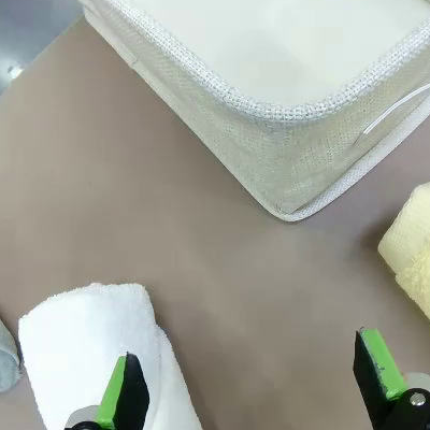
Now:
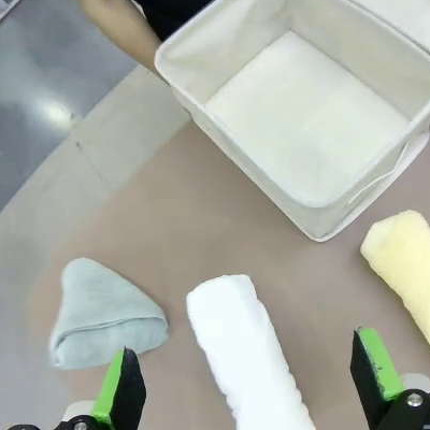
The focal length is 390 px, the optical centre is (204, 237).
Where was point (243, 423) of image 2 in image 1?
out of view
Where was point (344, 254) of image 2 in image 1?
[342, 245]
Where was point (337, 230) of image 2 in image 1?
[326, 200]
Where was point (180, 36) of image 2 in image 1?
out of view
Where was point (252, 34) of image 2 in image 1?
out of view
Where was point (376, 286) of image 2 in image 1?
[396, 312]
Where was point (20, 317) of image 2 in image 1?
out of view
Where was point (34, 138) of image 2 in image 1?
out of view
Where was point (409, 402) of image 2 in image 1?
on the gripper
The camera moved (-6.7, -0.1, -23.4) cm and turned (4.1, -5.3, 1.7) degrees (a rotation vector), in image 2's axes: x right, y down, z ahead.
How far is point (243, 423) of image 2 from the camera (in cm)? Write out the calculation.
Same point in image 1: out of view, so can't triangulate
Depth by eye ≈ 40.0 cm
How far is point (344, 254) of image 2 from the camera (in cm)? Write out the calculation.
Same point in image 1: (342, 245)
Lens distortion: too large to triangulate
Depth by eye ≈ 46.2 cm
